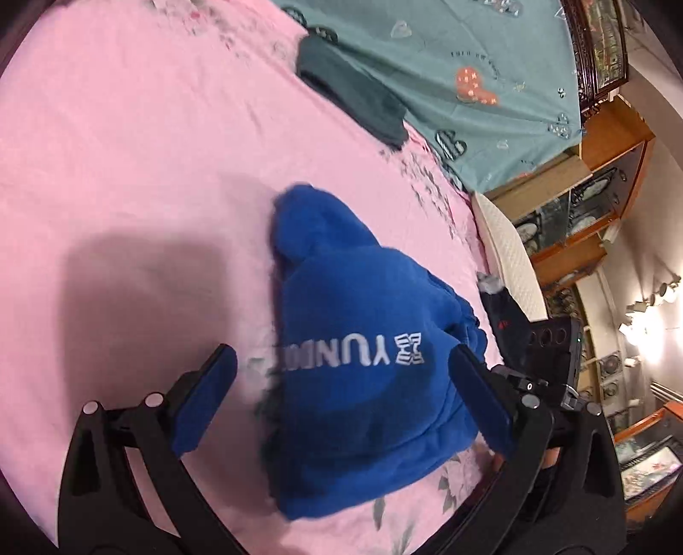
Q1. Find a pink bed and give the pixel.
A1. [128, 171]

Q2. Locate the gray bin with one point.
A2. Not visible

